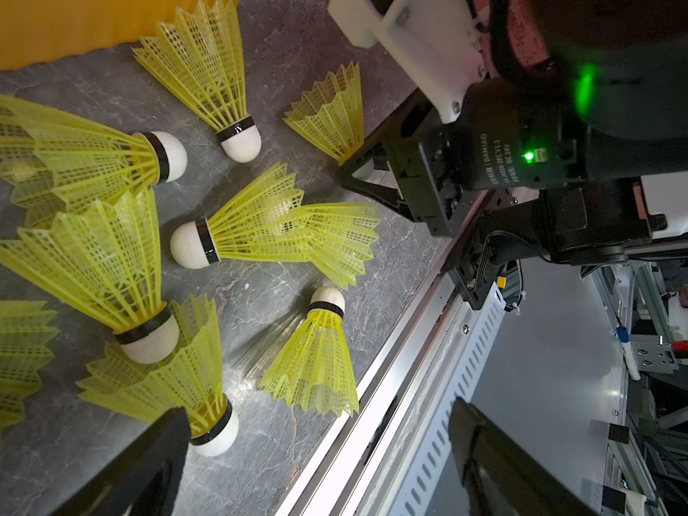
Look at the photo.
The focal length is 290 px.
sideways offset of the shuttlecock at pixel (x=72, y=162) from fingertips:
4 inches to the left
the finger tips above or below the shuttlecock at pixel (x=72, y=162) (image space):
below
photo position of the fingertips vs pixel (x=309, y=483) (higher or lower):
higher
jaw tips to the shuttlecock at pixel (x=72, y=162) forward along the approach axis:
2 inches
